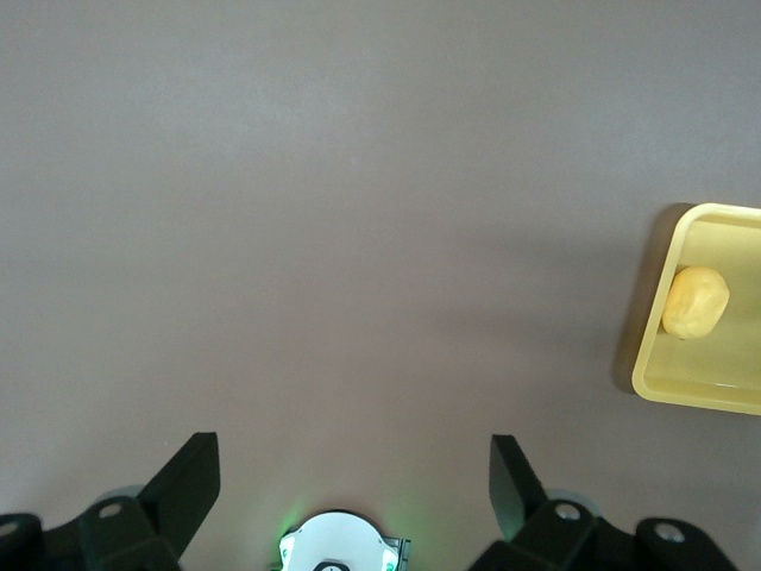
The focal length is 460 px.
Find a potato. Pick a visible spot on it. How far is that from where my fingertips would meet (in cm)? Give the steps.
Where the fingertips would meet: at (355, 464), depth ≈ 16.4 cm
Potato: at (695, 301), depth ≈ 54.2 cm
Forward = object depth − fingertip depth = 54.2 − 16.4 = 37.8 cm
Right of the fingertips ≈ 37.9 cm
Down from the fingertips ≈ -4.9 cm
Total distance = √(forward² + right² + down²) = √(37.8² + 37.9² + (-4.9)²) = 53.8 cm
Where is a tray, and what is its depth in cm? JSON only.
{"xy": [702, 395], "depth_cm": 60.4}
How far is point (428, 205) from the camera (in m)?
0.579
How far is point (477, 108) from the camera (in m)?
0.547
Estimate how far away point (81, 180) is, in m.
0.604
